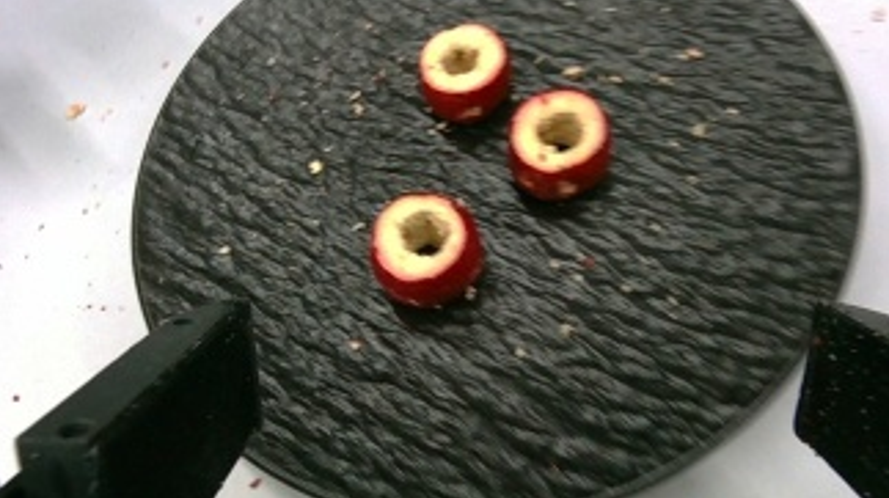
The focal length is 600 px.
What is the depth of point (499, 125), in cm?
19.0
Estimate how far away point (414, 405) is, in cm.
15.3
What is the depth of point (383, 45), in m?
0.209
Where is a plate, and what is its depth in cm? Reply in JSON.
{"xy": [659, 356], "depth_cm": 14.8}
